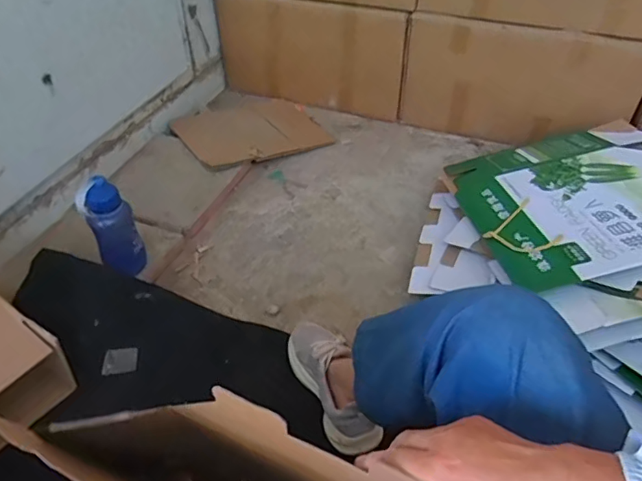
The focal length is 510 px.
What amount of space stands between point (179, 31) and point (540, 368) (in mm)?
1228

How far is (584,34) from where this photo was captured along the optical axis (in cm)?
119.6

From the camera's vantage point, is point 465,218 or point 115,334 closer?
point 115,334

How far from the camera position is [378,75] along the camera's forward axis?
1.453 meters

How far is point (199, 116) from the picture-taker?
1.465 meters

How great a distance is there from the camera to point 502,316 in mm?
454

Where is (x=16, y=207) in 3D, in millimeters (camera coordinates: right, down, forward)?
(-617, -66, 1031)

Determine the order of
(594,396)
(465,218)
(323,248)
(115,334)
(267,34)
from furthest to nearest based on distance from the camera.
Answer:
(267,34) > (323,248) > (465,218) > (115,334) > (594,396)

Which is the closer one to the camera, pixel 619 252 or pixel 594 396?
pixel 594 396

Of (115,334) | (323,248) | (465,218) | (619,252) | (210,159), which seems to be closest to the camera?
(619,252)

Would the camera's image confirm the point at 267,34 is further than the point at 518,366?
Yes

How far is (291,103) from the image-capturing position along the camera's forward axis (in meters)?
1.581

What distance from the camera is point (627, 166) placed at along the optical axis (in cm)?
100.4

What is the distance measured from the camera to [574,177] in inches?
40.20

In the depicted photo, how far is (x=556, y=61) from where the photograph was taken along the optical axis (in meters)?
1.278

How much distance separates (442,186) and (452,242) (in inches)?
9.01

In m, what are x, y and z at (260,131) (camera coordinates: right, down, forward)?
(-0.171, -0.309, 1.438)

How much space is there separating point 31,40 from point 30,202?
0.329 meters

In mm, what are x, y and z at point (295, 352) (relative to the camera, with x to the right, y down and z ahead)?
(-45, 200, 910)

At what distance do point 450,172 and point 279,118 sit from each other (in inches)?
21.86

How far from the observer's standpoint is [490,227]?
98.1 centimetres

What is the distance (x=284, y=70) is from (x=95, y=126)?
608 millimetres

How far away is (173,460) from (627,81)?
1.316 metres
